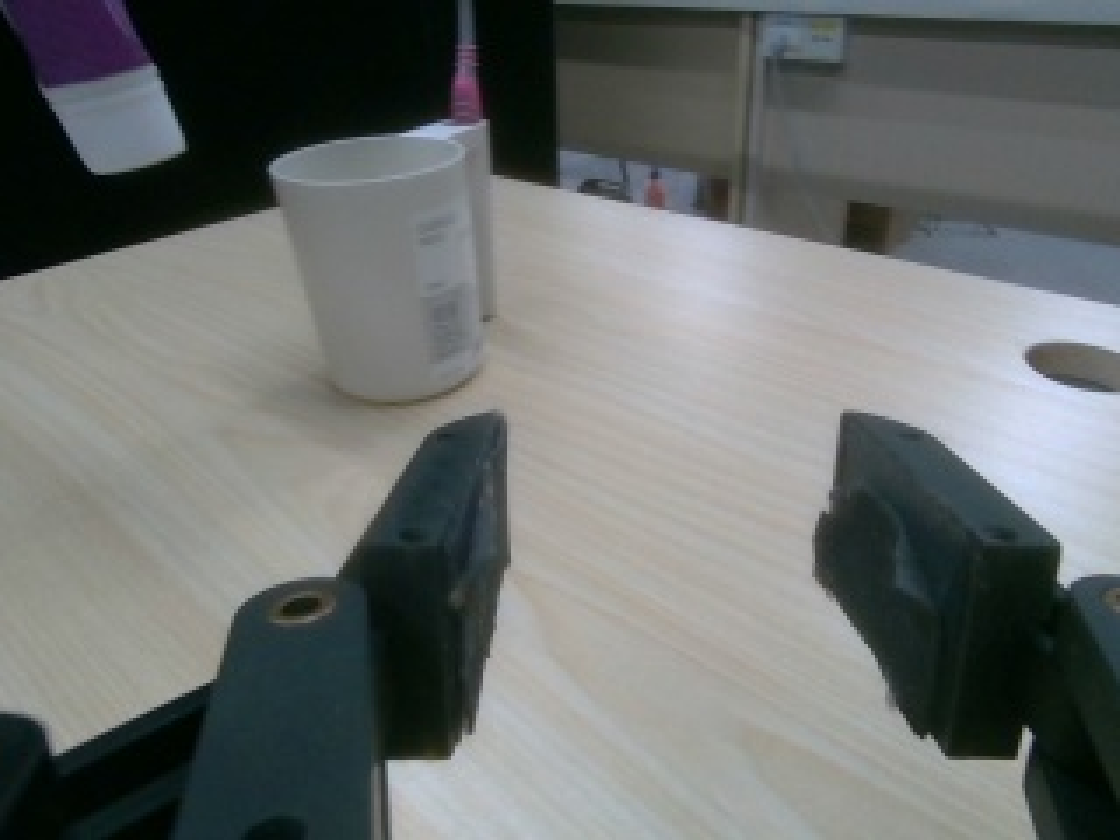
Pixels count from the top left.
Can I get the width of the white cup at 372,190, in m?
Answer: 0.069 m
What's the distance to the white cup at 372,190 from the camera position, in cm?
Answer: 27.3 cm
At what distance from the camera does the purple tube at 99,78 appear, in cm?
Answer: 19.7 cm
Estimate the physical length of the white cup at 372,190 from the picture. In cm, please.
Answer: 11.6 cm
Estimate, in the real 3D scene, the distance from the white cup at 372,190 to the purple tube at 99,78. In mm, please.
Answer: 91 mm
